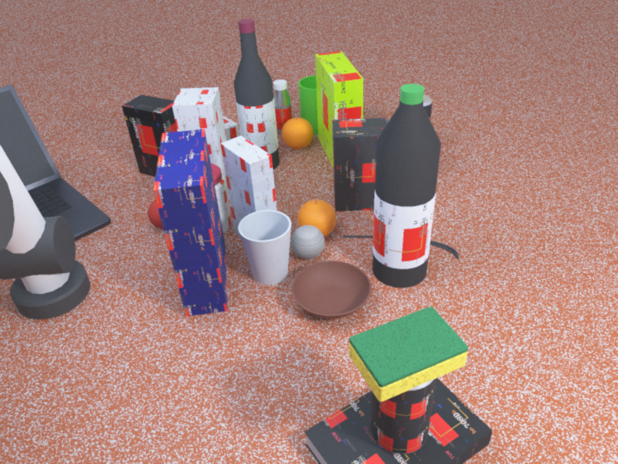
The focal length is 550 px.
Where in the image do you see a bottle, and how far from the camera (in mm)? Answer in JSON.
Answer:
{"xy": [405, 192], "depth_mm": 754}

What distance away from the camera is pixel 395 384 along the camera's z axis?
51.5 centimetres

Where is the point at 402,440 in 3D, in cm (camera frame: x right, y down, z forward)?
(10.0, 22.4, 59.1)

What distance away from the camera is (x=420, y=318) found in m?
0.569

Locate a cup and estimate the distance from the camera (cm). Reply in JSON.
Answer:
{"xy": [268, 252], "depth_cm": 82.9}

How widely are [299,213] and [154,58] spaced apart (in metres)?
1.069

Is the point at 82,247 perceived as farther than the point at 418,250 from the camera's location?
Yes

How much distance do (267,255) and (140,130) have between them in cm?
45.6

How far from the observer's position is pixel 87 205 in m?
1.070

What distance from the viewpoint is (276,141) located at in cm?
114.4

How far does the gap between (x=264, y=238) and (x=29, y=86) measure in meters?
1.124

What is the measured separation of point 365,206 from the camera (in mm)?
1028

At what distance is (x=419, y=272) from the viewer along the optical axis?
0.853 metres

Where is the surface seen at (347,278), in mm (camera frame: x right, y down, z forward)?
(61, 74, 867)

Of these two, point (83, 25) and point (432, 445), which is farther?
point (83, 25)

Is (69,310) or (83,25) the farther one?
(83,25)

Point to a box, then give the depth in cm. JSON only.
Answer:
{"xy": [191, 221], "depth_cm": 73.1}

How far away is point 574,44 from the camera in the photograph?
1680 mm

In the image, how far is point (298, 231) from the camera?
0.903 m

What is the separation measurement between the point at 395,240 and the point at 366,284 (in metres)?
0.084
